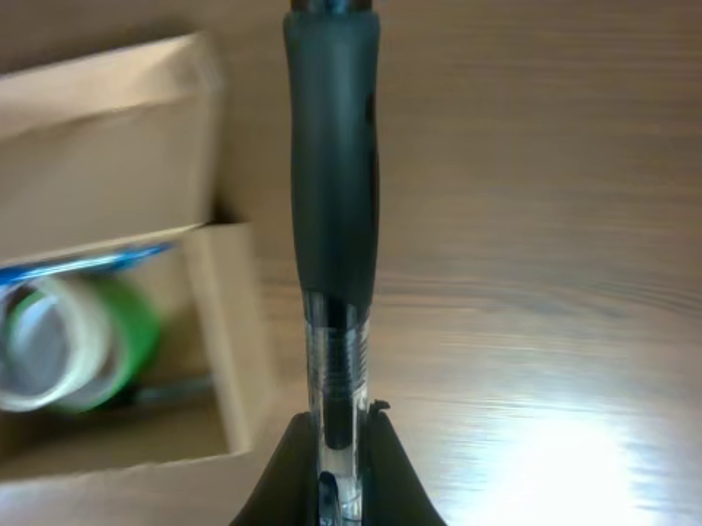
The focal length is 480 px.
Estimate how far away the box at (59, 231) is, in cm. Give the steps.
Actual size ≈ 27.4 cm
Edge pixels: (29, 70), (104, 469)
Apparent size = √((104 − 29)² + (469 − 70)²) = 406 px
Depth = focal length × actual size / apparent size = 480 × 27.4 / 406 = 32.4 cm
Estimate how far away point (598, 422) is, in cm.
36.4
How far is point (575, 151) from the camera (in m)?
0.344
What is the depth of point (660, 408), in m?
0.361
